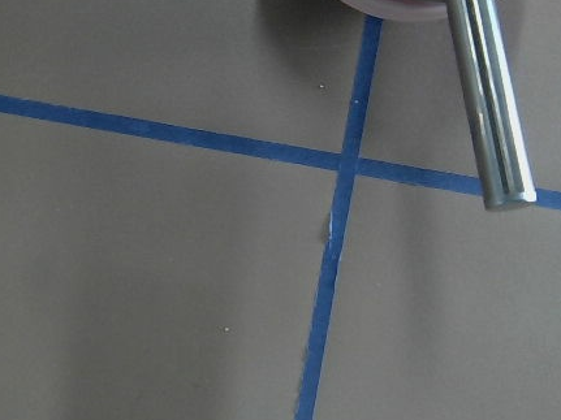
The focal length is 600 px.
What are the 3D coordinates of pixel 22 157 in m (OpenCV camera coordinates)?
(-0.148, -0.030, 0.345)

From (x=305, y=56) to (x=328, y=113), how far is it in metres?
0.036

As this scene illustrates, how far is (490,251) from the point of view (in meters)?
0.340

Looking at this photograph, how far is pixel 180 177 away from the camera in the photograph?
0.344 meters

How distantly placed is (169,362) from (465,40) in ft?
0.747

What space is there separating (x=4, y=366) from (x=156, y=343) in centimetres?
8.8

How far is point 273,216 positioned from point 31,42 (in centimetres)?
17.2

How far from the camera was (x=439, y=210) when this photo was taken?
342mm

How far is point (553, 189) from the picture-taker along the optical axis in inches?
13.44

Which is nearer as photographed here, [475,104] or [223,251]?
[475,104]

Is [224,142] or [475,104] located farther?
[224,142]

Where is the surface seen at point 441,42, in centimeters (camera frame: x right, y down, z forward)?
(9.2, -9.6, 34.6)

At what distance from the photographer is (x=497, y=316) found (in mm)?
339

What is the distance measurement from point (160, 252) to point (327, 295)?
0.098 metres

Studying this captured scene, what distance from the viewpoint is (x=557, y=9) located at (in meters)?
0.346

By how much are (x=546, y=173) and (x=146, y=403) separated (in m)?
0.261

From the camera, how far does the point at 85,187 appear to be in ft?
1.130

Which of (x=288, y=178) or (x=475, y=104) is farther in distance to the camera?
(x=288, y=178)

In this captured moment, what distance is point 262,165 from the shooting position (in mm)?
344

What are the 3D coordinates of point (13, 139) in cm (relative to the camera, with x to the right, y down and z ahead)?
(-15.3, -4.0, 34.6)

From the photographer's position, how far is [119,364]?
0.340 metres
